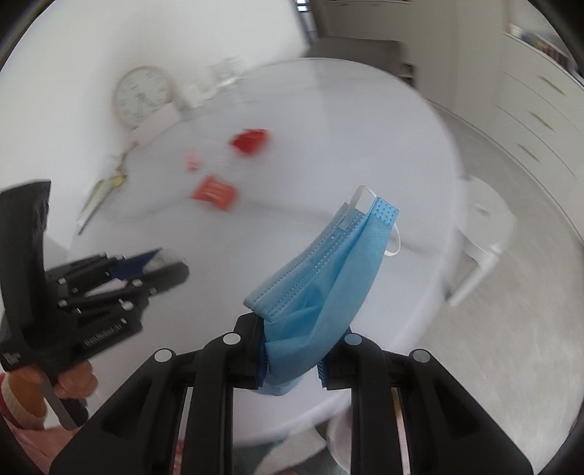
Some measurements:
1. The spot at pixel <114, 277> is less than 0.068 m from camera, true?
No
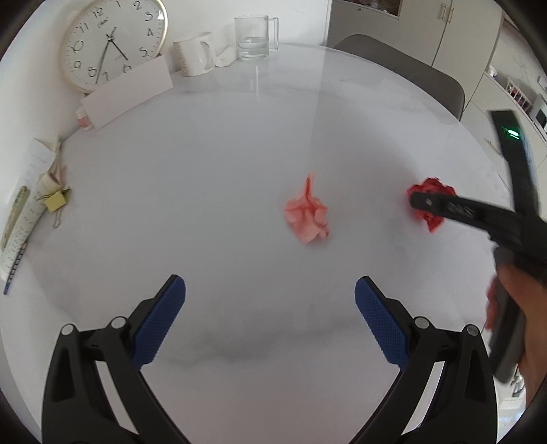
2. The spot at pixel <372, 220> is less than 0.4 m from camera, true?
Yes
